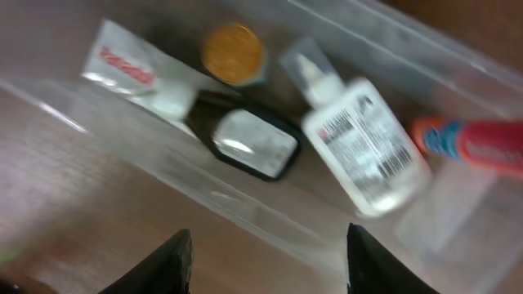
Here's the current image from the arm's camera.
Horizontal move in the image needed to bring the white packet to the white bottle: right.
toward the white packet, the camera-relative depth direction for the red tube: farther
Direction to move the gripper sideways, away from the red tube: left.
